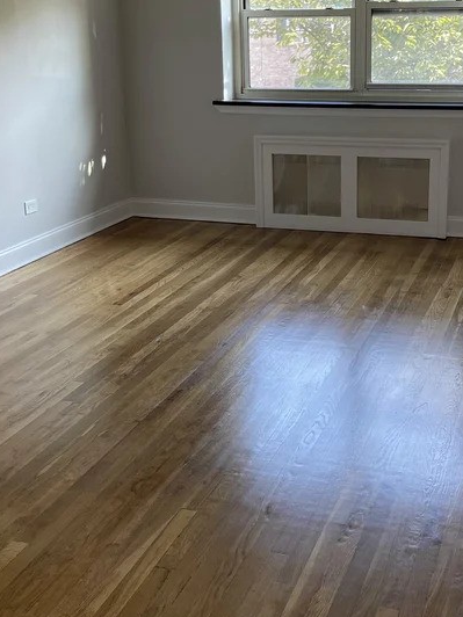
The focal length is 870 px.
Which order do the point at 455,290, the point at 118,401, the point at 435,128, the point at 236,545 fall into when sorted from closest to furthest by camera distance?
the point at 236,545, the point at 118,401, the point at 455,290, the point at 435,128

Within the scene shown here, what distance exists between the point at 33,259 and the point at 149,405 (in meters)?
2.26

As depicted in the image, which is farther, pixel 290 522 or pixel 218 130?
pixel 218 130

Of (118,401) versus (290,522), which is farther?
(118,401)

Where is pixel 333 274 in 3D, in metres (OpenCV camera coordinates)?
(0.56, -0.19, 4.77)

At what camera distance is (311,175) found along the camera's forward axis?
567 cm

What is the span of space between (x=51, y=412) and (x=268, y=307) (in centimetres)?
137

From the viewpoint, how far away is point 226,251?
531 cm

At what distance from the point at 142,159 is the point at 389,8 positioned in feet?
6.60

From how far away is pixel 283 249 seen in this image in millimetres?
5292

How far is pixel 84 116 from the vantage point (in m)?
5.60

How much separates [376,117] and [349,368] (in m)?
2.45

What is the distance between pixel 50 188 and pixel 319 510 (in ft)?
11.1

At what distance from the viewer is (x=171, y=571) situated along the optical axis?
2280 millimetres

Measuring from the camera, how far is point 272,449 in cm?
289

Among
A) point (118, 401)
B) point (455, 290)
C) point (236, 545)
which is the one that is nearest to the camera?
point (236, 545)

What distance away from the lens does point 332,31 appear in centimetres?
554

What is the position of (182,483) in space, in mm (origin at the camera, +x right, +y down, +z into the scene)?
(-143, 524, 2699)

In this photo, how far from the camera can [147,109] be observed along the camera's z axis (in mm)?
6019

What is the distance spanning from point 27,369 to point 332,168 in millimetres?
2731

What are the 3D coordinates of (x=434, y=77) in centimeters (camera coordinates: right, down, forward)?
(129, -148, 538)

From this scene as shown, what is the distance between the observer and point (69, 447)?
2.95 metres

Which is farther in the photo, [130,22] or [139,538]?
[130,22]
